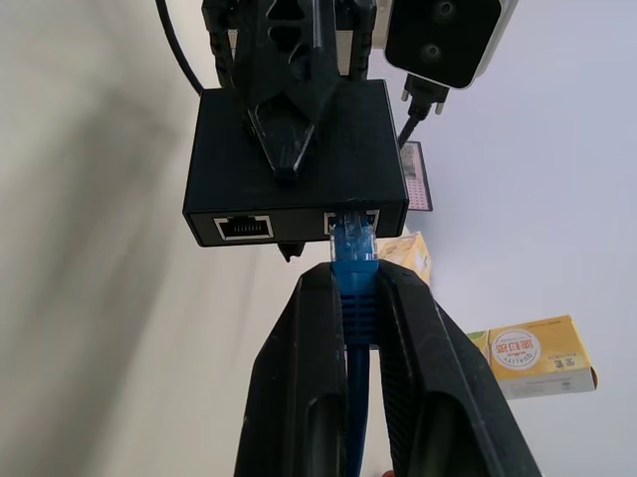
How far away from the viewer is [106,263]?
19.4cm

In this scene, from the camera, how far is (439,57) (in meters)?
0.170

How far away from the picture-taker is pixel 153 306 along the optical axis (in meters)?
0.215

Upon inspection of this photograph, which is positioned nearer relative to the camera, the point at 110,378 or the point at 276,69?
the point at 276,69

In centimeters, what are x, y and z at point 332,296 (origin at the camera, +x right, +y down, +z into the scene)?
(0.4, 1.2, 7.7)

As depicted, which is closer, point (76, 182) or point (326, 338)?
point (326, 338)

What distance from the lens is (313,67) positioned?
0.357ft

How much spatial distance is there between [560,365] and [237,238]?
0.457m

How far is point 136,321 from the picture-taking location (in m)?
0.204

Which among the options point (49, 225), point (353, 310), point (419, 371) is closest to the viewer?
point (419, 371)

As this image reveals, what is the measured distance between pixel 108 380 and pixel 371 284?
154 millimetres

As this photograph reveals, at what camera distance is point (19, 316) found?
154 mm

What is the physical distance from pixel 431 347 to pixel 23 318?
0.540 ft

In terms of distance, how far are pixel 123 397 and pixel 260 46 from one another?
0.553ft

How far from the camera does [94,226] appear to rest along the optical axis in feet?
0.631

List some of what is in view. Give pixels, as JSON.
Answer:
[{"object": "cable", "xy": [355, 261]}]

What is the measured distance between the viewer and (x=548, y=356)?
43.4 centimetres

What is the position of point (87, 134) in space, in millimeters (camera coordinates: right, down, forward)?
(-116, -53, 200)
